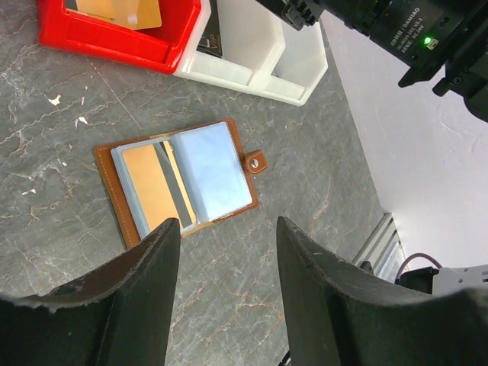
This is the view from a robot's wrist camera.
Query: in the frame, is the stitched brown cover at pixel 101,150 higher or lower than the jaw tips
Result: In the frame, the stitched brown cover at pixel 101,150 appears higher than the jaw tips.
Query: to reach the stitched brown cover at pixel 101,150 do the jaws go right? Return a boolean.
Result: false
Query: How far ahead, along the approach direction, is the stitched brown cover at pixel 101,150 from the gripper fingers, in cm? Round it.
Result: 12 cm more.
